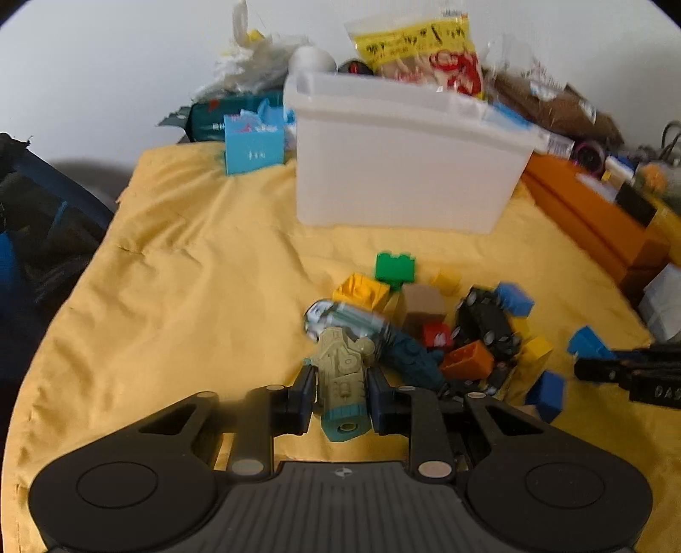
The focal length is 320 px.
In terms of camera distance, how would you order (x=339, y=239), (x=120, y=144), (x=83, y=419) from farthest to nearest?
(x=120, y=144) > (x=339, y=239) > (x=83, y=419)

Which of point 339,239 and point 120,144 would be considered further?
point 120,144

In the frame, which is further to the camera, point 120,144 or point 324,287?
point 120,144

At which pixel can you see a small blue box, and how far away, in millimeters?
(253, 144), 365 millimeters

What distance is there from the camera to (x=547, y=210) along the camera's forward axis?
1.394 feet

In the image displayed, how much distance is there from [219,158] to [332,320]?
13.51 inches

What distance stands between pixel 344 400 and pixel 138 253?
22.9cm

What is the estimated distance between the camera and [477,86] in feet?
1.51

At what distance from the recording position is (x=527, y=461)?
5.6 cm

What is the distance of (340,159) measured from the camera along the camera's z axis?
261 millimetres

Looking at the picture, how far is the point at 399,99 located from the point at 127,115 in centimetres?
64.7

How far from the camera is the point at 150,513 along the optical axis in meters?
0.04

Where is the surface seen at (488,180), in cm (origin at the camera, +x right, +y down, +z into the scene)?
(15.5, -12.7, 28.7)

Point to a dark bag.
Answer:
(38, 221)

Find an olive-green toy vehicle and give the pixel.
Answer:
(342,375)

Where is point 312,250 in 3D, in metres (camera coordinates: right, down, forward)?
(-0.024, -0.047, 0.281)

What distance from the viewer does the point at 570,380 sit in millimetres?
203

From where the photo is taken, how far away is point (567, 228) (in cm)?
38.7

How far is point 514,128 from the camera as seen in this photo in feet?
0.95

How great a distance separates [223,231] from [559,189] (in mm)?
485
